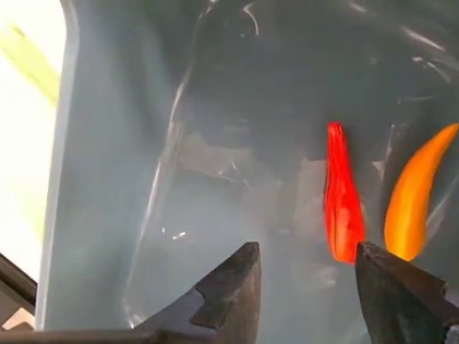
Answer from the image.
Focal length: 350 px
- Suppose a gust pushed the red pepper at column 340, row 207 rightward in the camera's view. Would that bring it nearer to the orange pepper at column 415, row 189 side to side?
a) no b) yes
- b
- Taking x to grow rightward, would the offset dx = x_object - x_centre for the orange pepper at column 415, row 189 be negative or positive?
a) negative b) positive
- b
